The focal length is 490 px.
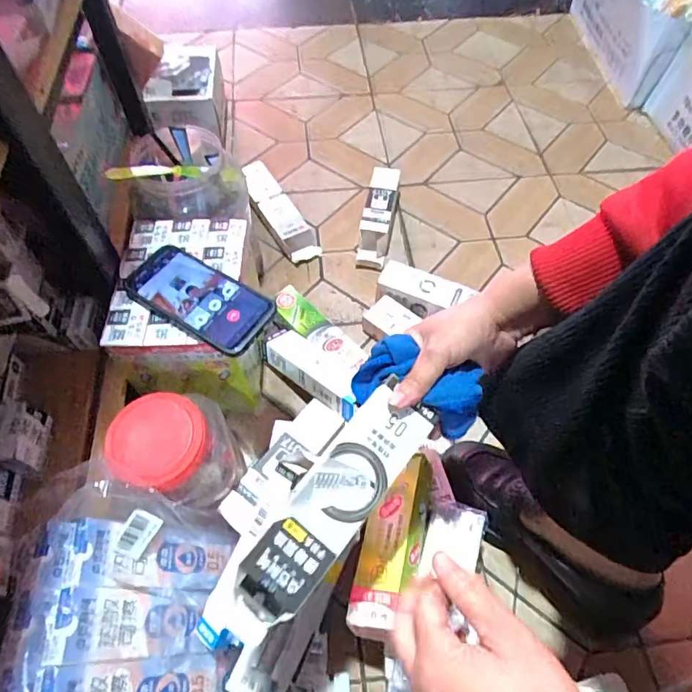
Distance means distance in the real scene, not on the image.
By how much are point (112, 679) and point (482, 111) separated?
106.0 centimetres

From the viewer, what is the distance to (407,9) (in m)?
1.367

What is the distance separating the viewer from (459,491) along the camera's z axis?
0.558 m

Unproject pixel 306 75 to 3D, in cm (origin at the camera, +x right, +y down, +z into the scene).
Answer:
(-8.6, -58.9, 107.7)

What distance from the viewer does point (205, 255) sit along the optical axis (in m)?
0.571

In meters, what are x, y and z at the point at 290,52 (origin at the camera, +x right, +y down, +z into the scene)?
(-0.128, -0.675, 1.138)

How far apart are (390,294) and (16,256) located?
0.454 m

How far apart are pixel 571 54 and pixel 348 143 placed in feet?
1.848

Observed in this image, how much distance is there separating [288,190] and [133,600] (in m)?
0.669

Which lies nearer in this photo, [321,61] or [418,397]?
[418,397]

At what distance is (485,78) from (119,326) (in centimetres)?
92.7

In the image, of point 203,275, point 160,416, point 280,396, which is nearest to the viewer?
point 160,416

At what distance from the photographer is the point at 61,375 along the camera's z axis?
0.543 meters

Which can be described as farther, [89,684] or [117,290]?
[117,290]

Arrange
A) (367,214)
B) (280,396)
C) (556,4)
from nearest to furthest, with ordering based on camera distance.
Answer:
1. (280,396)
2. (367,214)
3. (556,4)

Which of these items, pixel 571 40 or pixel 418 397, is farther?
pixel 571 40

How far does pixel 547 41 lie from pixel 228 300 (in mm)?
1066

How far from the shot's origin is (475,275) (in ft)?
2.616

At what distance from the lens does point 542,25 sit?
116.7 centimetres

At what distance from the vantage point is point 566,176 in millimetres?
905

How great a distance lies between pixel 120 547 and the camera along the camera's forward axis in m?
0.442

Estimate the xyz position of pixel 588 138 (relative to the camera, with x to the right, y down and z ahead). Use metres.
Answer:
(0.472, -0.405, 0.965)

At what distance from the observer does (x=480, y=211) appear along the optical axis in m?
0.861
